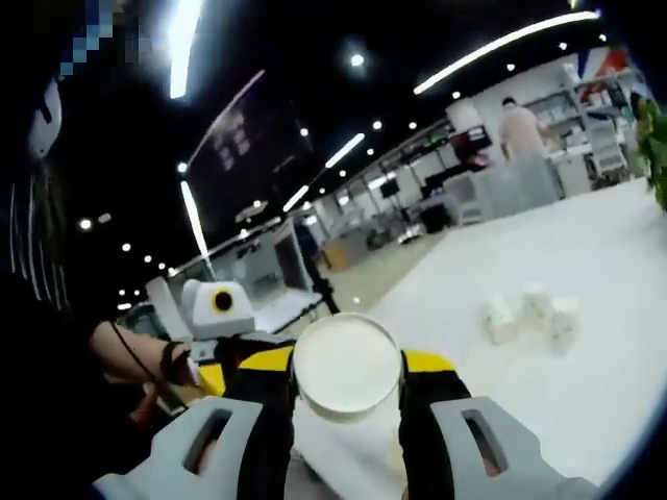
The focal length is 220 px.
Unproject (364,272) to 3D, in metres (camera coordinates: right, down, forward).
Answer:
(0.397, 0.369, 4.432)

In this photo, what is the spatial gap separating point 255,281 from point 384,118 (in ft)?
16.530

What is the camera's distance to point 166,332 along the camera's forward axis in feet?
13.799

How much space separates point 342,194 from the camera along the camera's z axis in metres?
5.432

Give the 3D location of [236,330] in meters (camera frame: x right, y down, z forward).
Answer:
(-0.123, 0.087, 0.219)

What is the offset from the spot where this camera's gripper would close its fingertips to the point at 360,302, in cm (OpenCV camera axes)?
(21.0, 63.6, 296.7)

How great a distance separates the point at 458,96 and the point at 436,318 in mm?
5071

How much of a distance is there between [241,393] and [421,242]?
4664 mm

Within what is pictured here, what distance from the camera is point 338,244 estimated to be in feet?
17.794

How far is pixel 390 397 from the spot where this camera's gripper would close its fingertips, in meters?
0.299

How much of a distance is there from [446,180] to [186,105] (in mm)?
2985

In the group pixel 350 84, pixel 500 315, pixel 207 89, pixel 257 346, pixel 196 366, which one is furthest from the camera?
pixel 350 84

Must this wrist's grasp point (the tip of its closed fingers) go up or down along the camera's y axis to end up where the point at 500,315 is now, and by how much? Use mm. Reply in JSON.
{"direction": "down", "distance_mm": 50}

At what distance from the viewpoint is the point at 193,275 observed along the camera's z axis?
4965 millimetres

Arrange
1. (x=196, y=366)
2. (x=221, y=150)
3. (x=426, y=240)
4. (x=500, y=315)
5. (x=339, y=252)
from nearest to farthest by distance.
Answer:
(x=196, y=366)
(x=500, y=315)
(x=221, y=150)
(x=426, y=240)
(x=339, y=252)

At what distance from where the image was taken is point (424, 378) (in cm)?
7.6

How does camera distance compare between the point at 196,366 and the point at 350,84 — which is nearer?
the point at 196,366

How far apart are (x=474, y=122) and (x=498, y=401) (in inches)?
207.68

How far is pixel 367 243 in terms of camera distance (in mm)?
5472

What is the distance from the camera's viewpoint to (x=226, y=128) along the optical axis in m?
0.579

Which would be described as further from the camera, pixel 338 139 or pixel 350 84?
pixel 338 139

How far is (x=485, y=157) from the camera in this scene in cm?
231.6

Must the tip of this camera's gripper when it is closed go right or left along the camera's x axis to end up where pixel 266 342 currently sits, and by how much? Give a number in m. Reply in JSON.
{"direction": "left", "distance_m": 0.097}

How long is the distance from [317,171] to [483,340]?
5.698 m

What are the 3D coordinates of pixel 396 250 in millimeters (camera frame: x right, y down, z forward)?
(1137, -77, 4753)

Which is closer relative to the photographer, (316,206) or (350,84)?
(350,84)

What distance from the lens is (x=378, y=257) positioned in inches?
194.14
